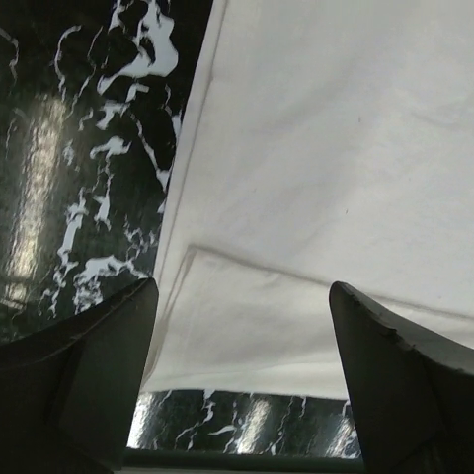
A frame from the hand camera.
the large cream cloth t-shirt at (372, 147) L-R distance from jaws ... 9 cm right
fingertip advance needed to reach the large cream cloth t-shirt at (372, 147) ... 15 cm
